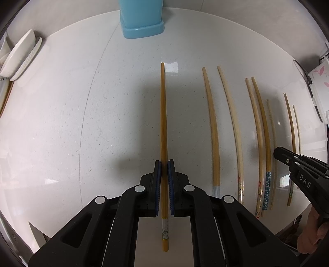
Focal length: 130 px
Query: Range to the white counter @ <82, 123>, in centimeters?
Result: Around 14.1 centimeters.
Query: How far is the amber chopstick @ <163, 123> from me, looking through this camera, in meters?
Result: 0.146 meters or so.
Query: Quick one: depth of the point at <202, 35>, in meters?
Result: Depth: 0.180 meters.
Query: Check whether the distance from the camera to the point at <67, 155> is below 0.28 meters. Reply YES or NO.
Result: YES.
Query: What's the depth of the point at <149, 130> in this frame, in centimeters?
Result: About 14.4 centimeters.
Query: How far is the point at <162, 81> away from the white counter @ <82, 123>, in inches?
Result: Looks like 4.7 inches.
